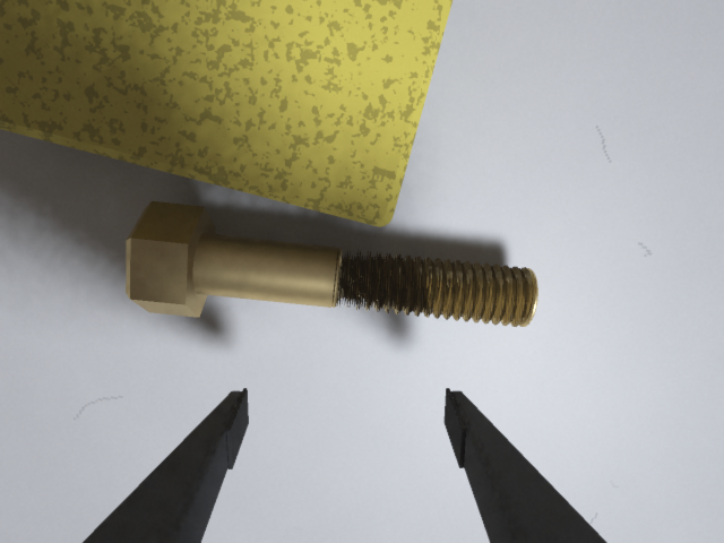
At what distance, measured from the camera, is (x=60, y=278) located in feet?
0.472

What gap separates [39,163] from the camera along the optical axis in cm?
13.7

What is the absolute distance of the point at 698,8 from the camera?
0.132 m

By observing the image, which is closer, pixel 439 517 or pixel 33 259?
pixel 33 259

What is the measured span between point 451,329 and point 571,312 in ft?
0.114

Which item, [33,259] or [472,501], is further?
[472,501]

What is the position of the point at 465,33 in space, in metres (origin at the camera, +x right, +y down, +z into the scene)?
(0.026, -0.061, 0.132)

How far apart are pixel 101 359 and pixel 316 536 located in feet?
0.281

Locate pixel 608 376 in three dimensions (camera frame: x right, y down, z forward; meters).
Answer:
(0.073, 0.031, 0.154)

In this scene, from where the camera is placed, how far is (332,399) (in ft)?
0.505

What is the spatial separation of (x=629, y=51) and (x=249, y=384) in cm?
13.7

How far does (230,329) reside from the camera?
14.8 cm

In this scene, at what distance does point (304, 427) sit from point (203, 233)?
6.6 cm

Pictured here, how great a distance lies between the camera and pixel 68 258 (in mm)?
143

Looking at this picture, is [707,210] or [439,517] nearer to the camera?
[707,210]

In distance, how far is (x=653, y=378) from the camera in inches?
6.09

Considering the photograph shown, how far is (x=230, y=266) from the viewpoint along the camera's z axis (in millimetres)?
124
